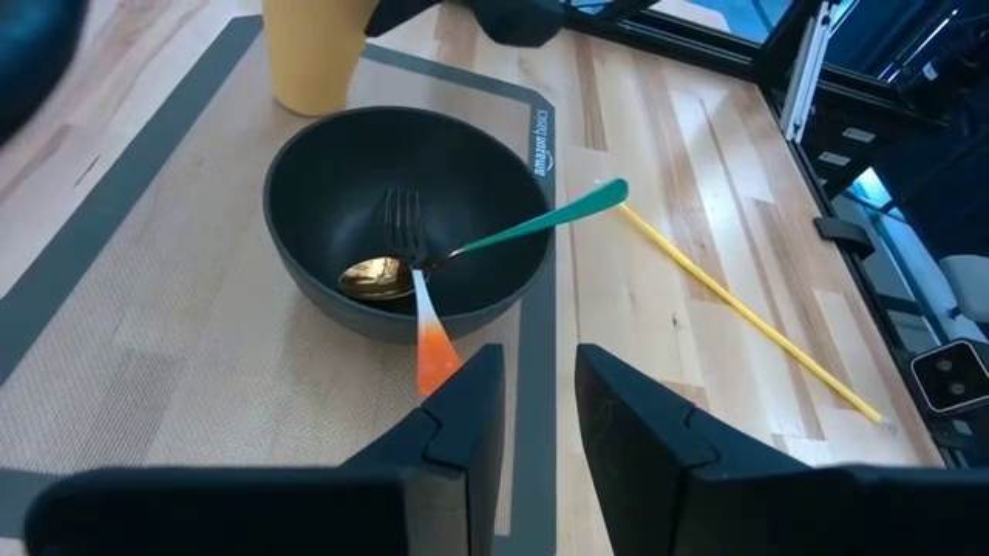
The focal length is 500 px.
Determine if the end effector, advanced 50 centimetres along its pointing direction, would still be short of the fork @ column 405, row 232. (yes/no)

no

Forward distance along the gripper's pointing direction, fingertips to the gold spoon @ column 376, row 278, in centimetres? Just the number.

17.9

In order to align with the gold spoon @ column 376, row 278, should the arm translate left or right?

left

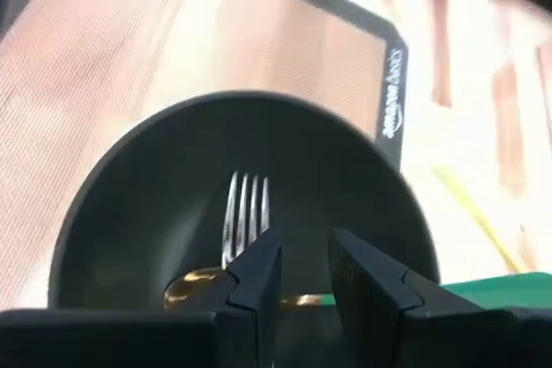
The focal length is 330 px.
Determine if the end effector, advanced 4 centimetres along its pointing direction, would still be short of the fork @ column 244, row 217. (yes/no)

yes

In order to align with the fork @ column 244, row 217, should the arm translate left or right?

left

